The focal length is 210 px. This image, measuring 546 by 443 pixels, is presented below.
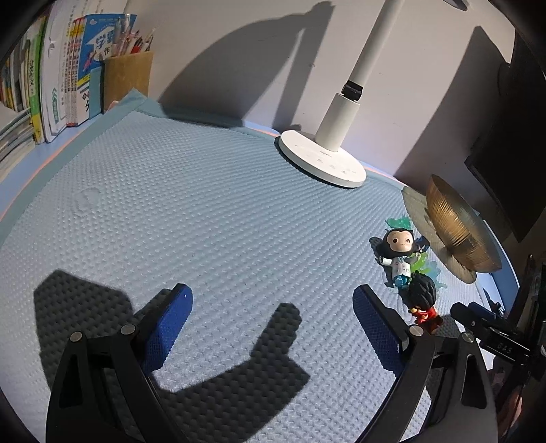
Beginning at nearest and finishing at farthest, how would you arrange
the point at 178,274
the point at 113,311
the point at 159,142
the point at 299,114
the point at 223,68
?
the point at 113,311 < the point at 178,274 < the point at 159,142 < the point at 223,68 < the point at 299,114

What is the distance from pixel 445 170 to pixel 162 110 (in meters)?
0.690

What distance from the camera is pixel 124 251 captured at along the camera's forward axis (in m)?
0.125

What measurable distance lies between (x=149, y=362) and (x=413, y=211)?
1.431ft

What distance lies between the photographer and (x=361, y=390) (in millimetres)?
107

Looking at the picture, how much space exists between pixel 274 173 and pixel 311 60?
0.820ft

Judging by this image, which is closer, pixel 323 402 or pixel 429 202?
pixel 323 402

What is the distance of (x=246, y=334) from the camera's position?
0.392 ft

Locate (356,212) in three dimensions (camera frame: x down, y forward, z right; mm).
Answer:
(-19, 256, 111)

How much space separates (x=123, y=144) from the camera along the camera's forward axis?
20.1 cm

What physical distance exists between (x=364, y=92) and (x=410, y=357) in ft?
1.427

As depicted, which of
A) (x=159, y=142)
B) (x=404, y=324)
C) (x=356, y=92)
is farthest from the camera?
(x=356, y=92)

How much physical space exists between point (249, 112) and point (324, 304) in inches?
14.51

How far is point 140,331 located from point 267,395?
0.272 ft

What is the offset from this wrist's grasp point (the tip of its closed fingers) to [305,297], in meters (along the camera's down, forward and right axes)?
(0.018, 0.021, 0.026)

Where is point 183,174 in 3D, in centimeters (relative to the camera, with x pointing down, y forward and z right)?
(-5.4, 19.9, -9.1)

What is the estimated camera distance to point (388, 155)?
0.421 meters

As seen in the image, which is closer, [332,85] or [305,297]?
[305,297]

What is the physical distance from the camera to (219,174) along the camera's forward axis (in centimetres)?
21.8

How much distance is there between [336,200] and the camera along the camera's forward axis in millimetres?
256

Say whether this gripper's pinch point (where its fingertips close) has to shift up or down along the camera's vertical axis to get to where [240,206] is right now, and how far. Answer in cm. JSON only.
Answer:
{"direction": "up", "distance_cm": 5.4}

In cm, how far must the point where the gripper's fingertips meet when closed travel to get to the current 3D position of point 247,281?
2.3

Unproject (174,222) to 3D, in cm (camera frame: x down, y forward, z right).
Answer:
(-0.4, 15.7, -7.8)

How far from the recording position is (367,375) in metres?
0.117

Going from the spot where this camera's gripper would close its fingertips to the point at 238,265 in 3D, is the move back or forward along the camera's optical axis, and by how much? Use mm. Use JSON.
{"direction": "forward", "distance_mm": 22}

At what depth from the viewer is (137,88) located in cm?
25.4

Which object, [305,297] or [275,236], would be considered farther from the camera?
[275,236]
